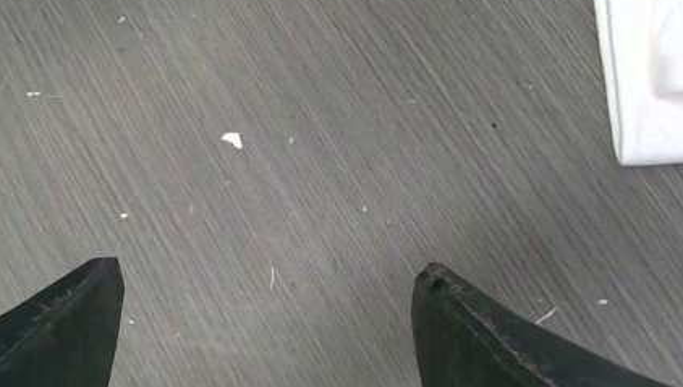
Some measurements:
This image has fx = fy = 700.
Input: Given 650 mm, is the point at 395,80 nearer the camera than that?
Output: Yes
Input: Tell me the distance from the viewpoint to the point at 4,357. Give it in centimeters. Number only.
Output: 8.9
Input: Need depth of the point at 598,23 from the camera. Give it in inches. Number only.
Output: 11.9
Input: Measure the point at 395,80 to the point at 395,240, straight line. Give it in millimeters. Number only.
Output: 70
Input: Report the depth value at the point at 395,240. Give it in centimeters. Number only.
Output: 30.5
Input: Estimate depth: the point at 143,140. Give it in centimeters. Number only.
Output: 32.4
